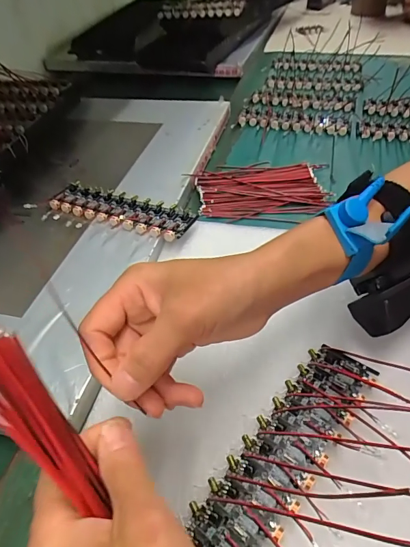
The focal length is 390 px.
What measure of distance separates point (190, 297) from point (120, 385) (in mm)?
53

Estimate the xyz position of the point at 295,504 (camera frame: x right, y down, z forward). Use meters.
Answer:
(0.049, 0.124, 0.209)

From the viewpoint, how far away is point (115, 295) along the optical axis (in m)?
0.195

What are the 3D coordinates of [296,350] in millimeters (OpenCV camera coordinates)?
(69, 58, 292)

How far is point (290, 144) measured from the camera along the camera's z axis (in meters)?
0.532

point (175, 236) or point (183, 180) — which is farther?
point (183, 180)

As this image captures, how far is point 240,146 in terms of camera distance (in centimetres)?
52.4

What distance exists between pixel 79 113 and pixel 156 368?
1.911 feet

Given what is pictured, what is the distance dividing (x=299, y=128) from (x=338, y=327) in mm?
362

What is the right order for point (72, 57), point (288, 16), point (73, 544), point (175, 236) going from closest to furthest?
point (73, 544) < point (175, 236) < point (72, 57) < point (288, 16)

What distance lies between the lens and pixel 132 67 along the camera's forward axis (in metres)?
0.772

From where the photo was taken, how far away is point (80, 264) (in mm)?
348

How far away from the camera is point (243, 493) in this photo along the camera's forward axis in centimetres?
21.6

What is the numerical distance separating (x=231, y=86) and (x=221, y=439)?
707 millimetres

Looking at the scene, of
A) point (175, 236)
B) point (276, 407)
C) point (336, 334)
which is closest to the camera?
point (276, 407)

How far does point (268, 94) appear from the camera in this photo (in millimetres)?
638

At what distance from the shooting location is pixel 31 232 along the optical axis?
0.409 meters

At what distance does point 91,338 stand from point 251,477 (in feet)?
0.400

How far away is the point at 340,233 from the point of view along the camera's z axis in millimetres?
225

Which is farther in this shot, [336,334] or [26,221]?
[26,221]

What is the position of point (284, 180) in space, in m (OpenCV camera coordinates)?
(0.092, -0.107, 0.449)

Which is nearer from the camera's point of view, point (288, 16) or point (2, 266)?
point (2, 266)

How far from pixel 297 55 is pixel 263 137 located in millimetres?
341
